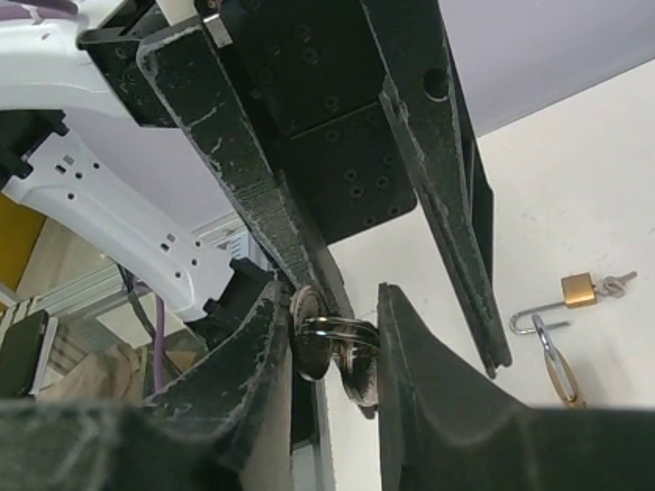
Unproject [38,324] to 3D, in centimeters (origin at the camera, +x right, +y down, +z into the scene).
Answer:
(-42.9, 11.7, 91.6)

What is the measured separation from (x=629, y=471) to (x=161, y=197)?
2.918 feet

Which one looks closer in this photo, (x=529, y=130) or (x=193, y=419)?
(x=193, y=419)

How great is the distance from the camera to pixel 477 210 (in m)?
0.209

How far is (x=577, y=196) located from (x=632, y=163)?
6.7cm

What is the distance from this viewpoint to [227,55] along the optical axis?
0.564ft

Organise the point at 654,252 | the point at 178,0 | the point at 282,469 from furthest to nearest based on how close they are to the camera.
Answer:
1. the point at 654,252
2. the point at 178,0
3. the point at 282,469

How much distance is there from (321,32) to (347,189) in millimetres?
58

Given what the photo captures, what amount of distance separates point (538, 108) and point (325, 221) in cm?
63.0

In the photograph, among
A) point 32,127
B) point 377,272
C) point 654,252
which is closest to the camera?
point 32,127

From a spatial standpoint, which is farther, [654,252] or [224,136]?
[654,252]

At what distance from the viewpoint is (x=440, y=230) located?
0.556 ft

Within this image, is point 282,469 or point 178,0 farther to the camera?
point 178,0

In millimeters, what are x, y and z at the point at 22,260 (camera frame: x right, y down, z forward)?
(-1405, 68, 2838)

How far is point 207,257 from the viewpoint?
56.0cm

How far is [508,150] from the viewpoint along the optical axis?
2.369ft

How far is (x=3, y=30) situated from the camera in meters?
0.359

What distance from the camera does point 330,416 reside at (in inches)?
23.46

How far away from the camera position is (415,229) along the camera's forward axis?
0.708 metres

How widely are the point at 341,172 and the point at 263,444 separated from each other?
5.22 inches

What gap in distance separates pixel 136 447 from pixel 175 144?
81.6 cm

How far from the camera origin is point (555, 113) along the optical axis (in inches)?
28.65

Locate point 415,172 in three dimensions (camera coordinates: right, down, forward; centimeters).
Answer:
(2.5, -2.1, 17.4)
